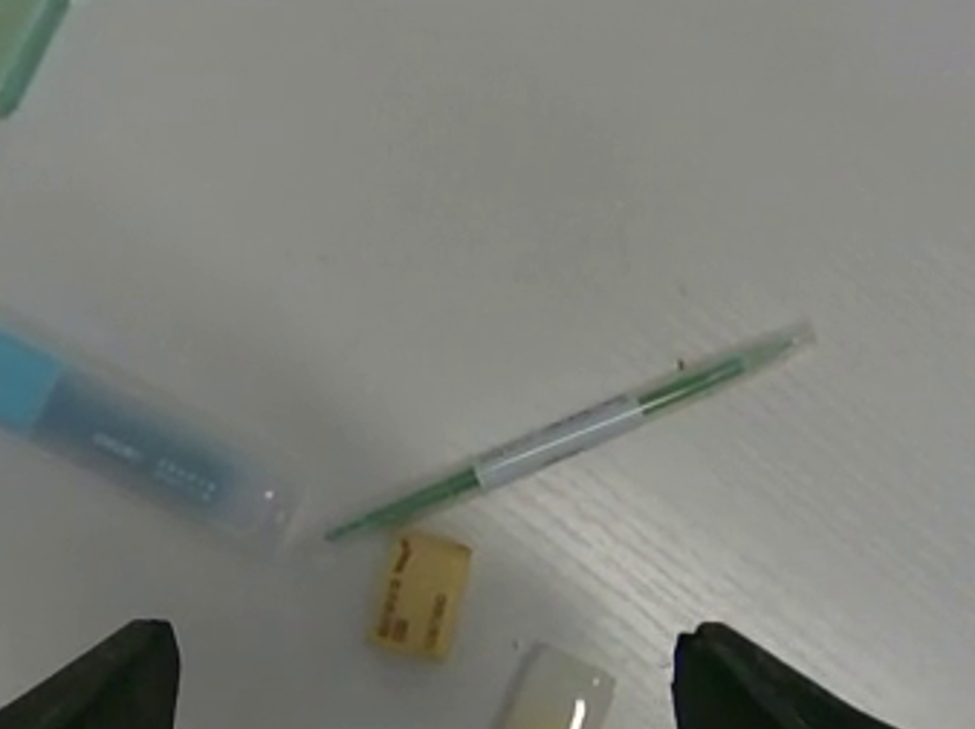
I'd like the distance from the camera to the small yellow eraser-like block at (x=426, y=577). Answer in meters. Roughly 0.304 meters.
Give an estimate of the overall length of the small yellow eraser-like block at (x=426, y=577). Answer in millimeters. Roughly 32 millimeters.
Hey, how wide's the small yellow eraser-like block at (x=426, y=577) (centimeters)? Roughly 2.0 centimeters.
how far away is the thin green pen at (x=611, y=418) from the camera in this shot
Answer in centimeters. Roughly 31.3 centimeters.
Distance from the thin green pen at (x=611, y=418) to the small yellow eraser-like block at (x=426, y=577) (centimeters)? Roughly 6.7 centimeters.
